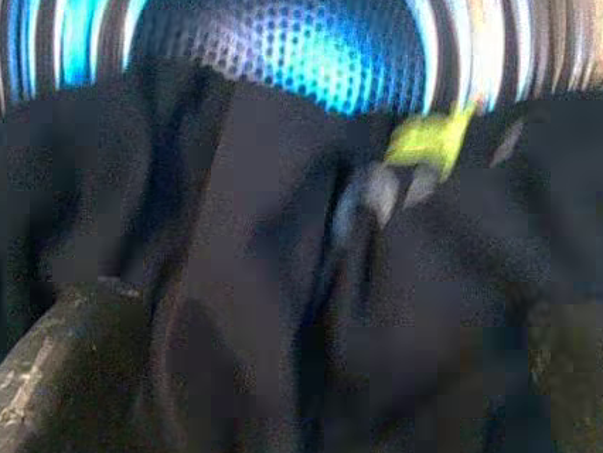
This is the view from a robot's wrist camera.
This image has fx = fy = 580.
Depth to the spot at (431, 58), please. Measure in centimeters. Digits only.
58.7

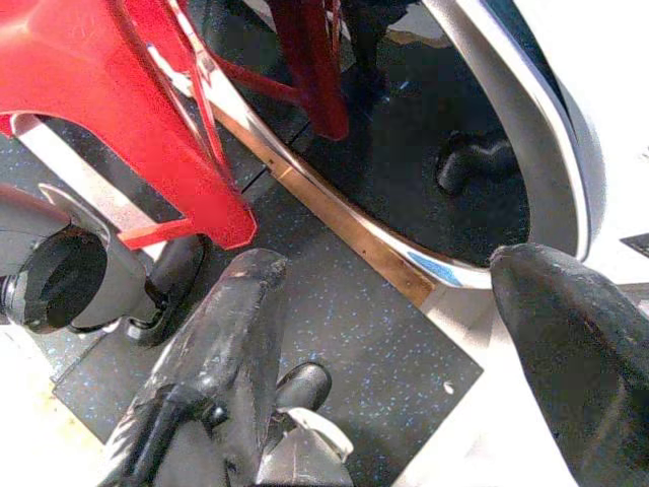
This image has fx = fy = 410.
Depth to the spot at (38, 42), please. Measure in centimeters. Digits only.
25.7

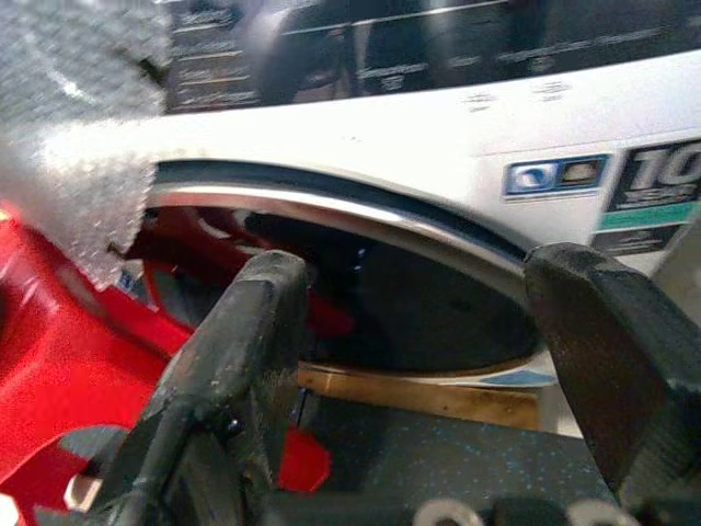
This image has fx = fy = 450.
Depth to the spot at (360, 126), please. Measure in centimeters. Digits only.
20.9

